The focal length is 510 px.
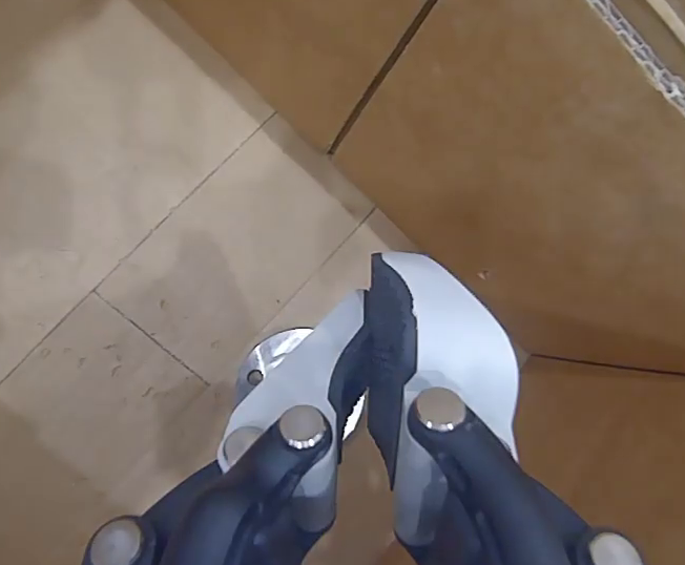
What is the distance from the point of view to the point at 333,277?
0.757ft

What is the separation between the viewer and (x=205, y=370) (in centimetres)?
21.7

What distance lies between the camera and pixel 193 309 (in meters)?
0.218

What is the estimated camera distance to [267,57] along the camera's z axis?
194mm

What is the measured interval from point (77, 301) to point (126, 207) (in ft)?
0.141

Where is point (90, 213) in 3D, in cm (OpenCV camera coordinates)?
(-10.4, -2.7, 21.2)

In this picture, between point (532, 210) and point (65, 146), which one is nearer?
point (532, 210)

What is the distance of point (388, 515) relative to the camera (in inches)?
9.04

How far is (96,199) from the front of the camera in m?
0.213

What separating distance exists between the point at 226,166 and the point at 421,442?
172 mm

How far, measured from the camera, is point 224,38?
0.207 meters

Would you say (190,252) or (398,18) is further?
(190,252)

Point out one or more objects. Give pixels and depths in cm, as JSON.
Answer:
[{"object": "box floor", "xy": [41, 176], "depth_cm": 20.8}]

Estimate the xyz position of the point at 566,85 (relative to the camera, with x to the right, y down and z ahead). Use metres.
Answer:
(0.048, -0.043, 0.107)

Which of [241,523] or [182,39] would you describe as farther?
[182,39]

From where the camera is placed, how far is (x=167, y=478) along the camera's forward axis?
0.211 metres

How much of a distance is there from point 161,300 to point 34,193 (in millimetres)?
64
